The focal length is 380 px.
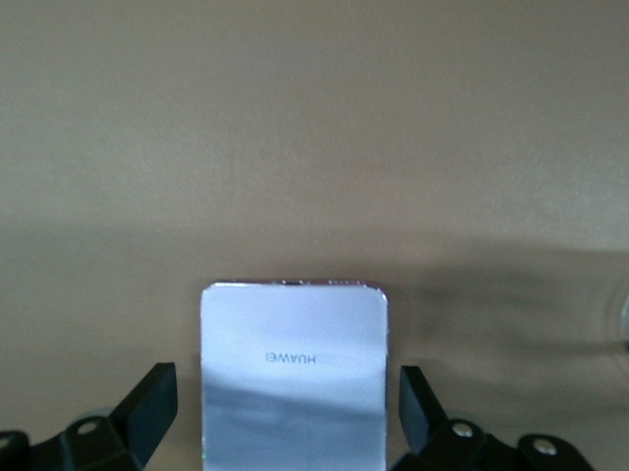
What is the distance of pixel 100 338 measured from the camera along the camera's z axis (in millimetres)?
167

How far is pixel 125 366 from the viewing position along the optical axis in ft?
0.548

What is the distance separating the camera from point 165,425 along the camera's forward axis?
13.9cm

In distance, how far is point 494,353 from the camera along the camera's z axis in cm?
16.1

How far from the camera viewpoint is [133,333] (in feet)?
0.546

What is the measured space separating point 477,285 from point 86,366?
174 millimetres

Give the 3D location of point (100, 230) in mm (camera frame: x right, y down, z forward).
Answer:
(-95, -3, 166)

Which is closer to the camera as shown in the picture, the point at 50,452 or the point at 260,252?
the point at 50,452

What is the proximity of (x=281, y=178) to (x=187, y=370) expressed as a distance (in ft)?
0.307

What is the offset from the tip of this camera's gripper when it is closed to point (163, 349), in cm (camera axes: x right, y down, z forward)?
(-5.7, -1.0, 0.2)

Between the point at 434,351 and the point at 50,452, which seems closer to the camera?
the point at 50,452

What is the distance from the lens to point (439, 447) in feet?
0.319

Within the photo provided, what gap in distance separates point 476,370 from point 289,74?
5.87 inches

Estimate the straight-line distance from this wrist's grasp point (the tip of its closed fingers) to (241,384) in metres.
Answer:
0.025

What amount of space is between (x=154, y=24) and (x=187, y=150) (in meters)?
0.056

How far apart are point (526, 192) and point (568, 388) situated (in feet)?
0.279

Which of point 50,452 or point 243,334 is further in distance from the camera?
point 243,334

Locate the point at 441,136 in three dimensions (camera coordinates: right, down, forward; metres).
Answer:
(0.052, -0.042, 0.159)

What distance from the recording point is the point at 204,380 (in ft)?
0.488

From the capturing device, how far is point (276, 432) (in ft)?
0.485

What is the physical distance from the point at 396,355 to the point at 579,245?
8.9 cm

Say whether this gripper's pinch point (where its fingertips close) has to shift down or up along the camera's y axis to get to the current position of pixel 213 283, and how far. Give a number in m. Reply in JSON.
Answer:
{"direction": "up", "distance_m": 0.041}

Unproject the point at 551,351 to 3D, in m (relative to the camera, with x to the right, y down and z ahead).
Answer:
(0.099, 0.049, 0.160)

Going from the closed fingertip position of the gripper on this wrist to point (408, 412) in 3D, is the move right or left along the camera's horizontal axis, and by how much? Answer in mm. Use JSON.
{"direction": "right", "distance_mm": 43}

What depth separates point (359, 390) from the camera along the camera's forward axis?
0.145 metres
